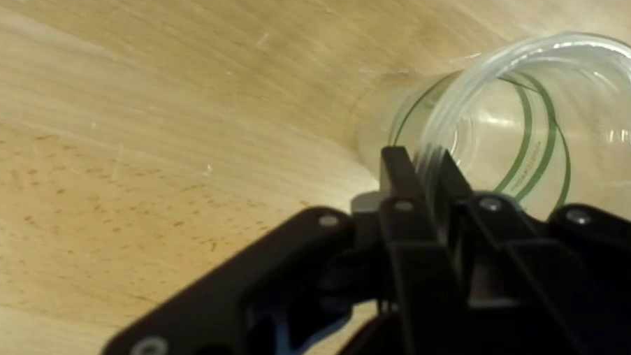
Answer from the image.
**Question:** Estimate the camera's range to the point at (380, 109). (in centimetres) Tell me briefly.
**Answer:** About 25.8 cm from the camera.

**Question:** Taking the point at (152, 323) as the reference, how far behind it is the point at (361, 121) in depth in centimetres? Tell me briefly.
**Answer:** About 16.7 cm further away.

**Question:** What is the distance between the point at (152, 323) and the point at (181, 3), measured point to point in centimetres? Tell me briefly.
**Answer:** Somewhere around 16.4 cm.

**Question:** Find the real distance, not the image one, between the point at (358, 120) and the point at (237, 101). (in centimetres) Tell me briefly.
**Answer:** About 6.1 cm apart.

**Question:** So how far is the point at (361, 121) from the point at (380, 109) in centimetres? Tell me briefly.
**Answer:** Roughly 1.1 cm in a straight line.

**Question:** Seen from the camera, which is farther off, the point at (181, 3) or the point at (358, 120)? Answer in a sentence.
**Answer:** The point at (358, 120) is the more distant one.

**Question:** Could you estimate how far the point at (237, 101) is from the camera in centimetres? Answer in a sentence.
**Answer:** The point at (237, 101) sits about 23.9 cm away.

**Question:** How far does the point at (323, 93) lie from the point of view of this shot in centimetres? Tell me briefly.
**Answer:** Maybe 24.8 cm.

